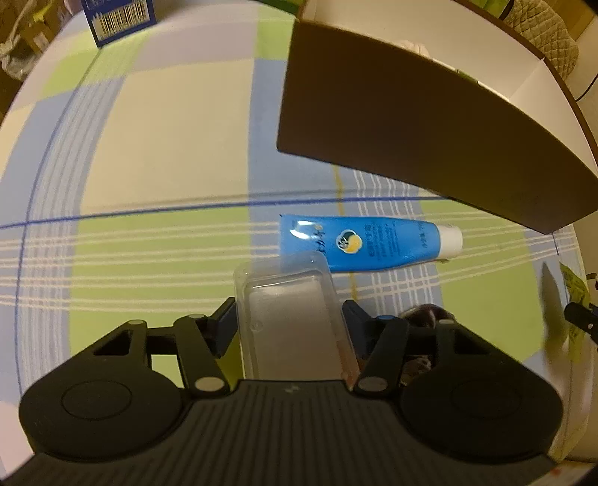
Q: So how much further back is the surface at (129, 61) than the surface at (82, 138), then? Give it in mm. Number only.
A: 38
Q: How far would I have to move to get from the surface at (129, 61) to the surface at (83, 322) in a straight line? Give it in mm. Number only.
A: 291
Q: Camera-wise, the surface at (154, 114) or the surface at (83, 322), which is closer?
A: surface at (83, 322)
